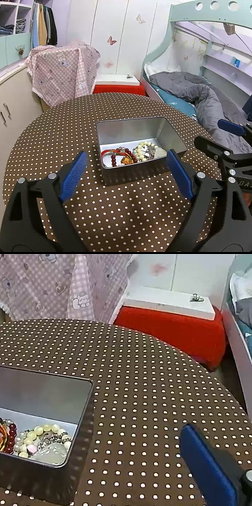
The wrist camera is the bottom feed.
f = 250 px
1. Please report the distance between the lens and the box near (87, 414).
Somewhere near 7.9 in.
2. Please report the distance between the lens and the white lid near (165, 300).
Somewhere near 56.3 in.
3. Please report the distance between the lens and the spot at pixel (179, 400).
Somewhere near 12.3 in.
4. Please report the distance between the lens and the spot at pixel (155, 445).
Somewhere near 10.0 in.
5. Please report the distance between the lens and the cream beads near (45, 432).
Somewhere near 9.6 in.
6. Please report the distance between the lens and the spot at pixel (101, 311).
Somewhere near 44.7 in.
